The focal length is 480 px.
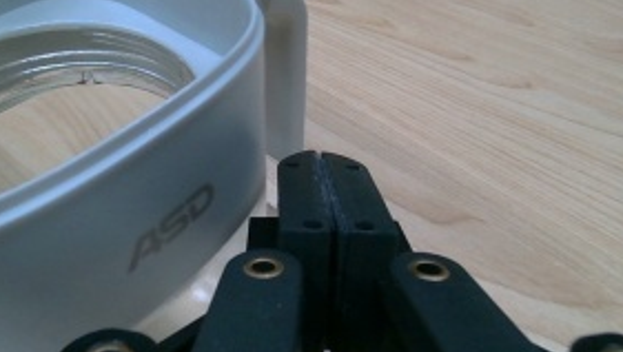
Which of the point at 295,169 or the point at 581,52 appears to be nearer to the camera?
the point at 295,169

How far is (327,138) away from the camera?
0.215 metres

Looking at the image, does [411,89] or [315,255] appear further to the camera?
[411,89]

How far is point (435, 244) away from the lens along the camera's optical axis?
182 millimetres

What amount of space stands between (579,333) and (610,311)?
0.053 feet

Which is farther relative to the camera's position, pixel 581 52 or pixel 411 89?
pixel 581 52

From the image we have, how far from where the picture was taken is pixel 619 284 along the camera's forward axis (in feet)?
0.584

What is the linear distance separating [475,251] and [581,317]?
0.039m

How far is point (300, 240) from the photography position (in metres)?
0.080

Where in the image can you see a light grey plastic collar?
(65, 211)

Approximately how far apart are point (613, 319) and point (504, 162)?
0.073 m

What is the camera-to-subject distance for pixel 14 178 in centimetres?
18.8

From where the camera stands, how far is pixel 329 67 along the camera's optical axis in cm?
25.0

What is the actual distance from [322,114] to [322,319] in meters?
0.154

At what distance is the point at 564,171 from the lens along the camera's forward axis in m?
0.213

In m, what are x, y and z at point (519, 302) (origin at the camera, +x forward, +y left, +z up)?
(0.170, -0.071, -0.043)

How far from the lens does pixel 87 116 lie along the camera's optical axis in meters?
0.215

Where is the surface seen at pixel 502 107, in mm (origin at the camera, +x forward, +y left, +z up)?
(239, -92, 33)
